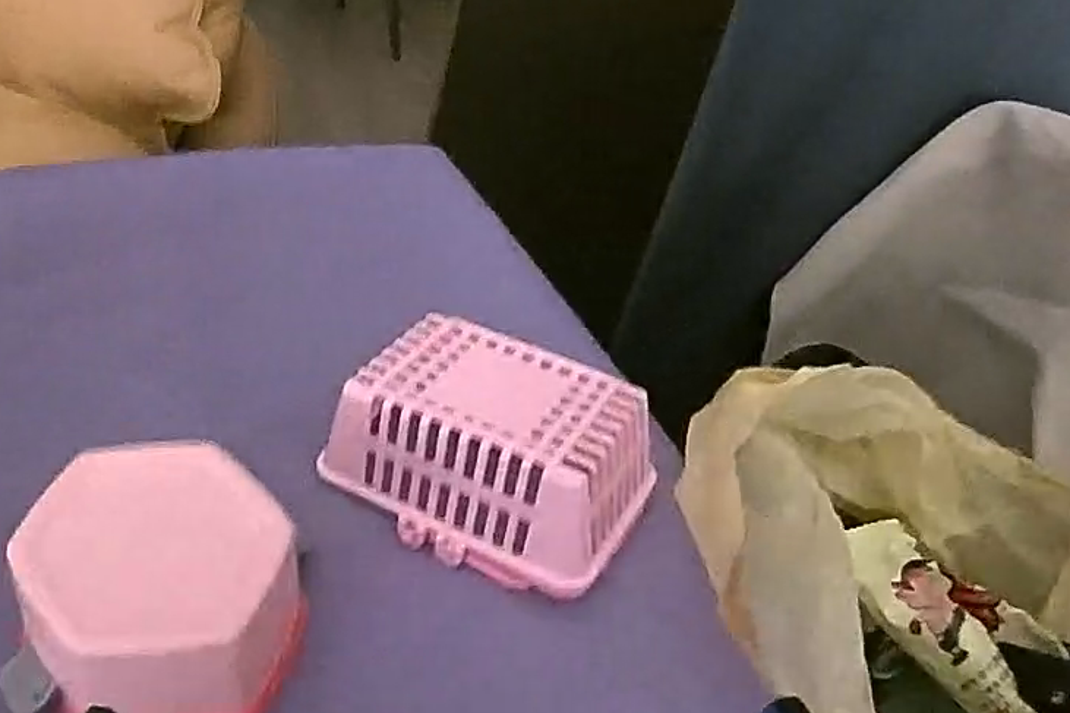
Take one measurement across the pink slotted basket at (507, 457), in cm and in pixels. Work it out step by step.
Real size ≈ 6.4 cm
Edges: (449, 564), (534, 347)
Size in pixels = √((534 − 449)² + (564 − 347)²) = 233 px
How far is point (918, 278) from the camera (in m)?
0.43
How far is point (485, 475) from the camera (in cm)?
22.0
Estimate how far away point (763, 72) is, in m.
0.37
